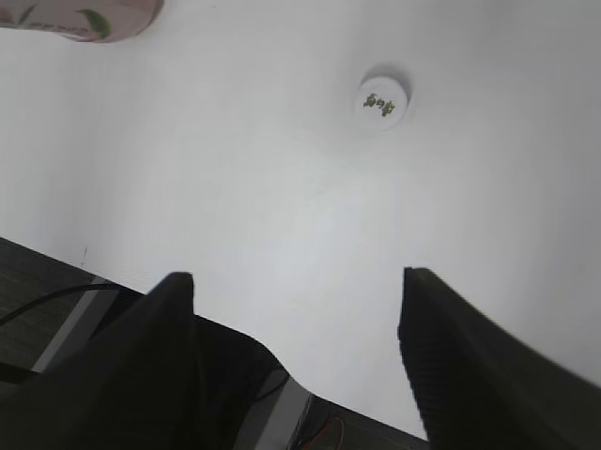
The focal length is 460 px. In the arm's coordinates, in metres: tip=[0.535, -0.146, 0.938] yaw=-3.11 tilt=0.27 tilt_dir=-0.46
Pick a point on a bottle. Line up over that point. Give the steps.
Bottle: at (84, 21)
Going straight down, the gripper lands at: (358, 173)
Gap right in the image ≈ -0.127 m
Gap up in the image ≈ 0.079 m
Image right, in the arm's axes = (cos(yaw), sin(yaw)) = (cos(-3.11), sin(-3.11)) = (-1.000, -0.032)
Image up, in the arm's axes = (-sin(yaw), cos(yaw)) = (0.032, -1.000)
Move = gap right × image right + gap up × image up = -0.127 × (-1.000, -0.032) + 0.079 × (0.032, -1.000) = (0.130, -0.075) m
New position = tip + move = (0.535, -0.146) + (0.130, -0.075) = (0.665, -0.221) m
Length of the move = √(0.130² + (-0.075)²) = 0.150 m
Already lined up (within 0.02 m)? 0.150 ≥ 0.02, so no
